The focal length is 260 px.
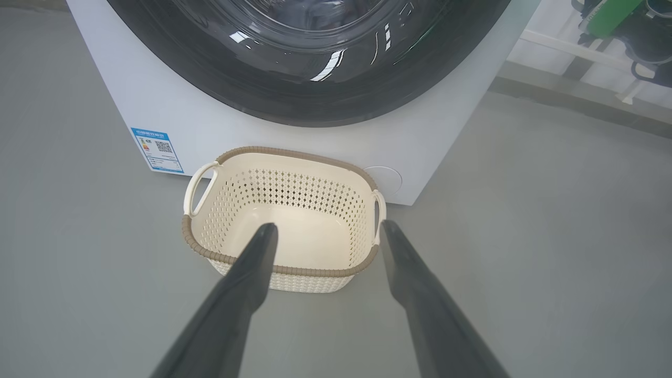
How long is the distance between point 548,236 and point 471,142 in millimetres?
346

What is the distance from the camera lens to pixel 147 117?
1.327 ft

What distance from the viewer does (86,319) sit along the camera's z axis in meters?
0.349

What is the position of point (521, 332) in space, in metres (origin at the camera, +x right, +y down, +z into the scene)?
(0.330, 0.265, 0.443)

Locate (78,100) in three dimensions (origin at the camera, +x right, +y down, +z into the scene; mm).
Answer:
(-661, -218, 625)

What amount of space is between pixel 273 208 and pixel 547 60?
1.478 metres

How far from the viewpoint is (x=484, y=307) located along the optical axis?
46.3cm

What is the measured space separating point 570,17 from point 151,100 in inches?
57.61

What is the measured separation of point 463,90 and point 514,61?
117.2 centimetres

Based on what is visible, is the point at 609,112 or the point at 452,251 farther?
the point at 609,112

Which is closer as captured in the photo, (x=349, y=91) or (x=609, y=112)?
(x=349, y=91)

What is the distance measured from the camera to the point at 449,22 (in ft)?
0.877

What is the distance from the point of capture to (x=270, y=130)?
419 mm

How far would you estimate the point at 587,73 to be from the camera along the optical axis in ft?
3.919

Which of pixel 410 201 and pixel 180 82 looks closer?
pixel 180 82

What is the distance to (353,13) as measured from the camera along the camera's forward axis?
0.314m

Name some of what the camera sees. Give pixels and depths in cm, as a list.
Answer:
- blue label sticker (157, 149): 46.1 cm
- basket (283, 269): 30.6 cm
- washing machine door (315, 99): 34.6 cm

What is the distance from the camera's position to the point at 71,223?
0.433 metres
